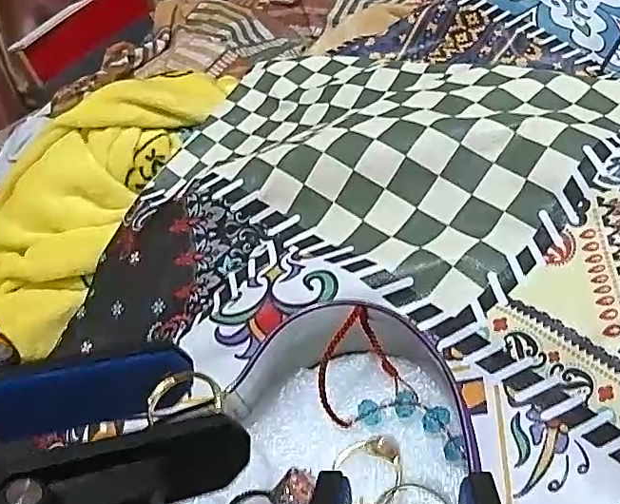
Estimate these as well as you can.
How far does the camera sit from the spot at <344, 271>? 0.206 m
What's the depth of the spot at <87, 207> in this frame? 0.433 m
Which is more close to camera, the spot at <83, 286> or the spot at <320, 48>? the spot at <83, 286>
Estimate the depth separation of the spot at <485, 77> relative to the spot at <271, 379>. 0.081 m
How far does the camera sit from the spot at <244, 219>? 0.244 m
Checking: how far is the spot at <320, 48> from the spot at <344, 271>? 0.362 m
